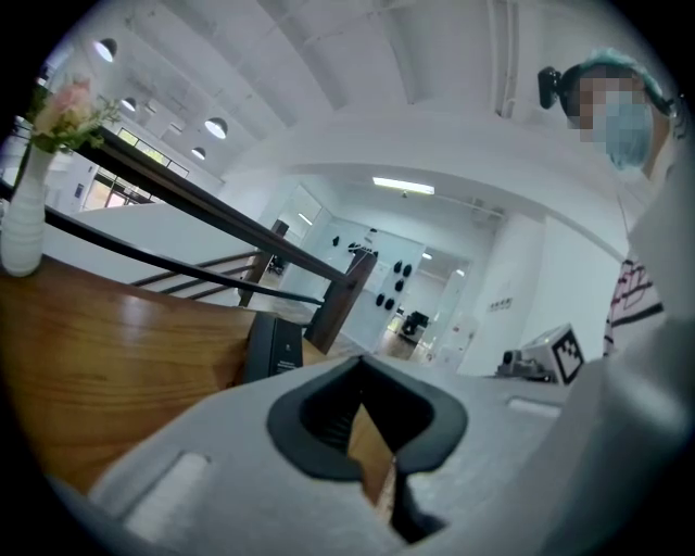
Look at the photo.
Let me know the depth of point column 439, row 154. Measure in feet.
About 4.3 ft.
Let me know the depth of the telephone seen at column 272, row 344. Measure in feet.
About 1.1 ft.
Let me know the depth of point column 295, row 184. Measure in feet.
About 10.4 ft.
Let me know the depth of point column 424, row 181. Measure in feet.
About 5.0 ft.
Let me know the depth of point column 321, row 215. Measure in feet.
About 13.7 ft.
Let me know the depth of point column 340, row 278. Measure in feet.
About 3.8 ft.
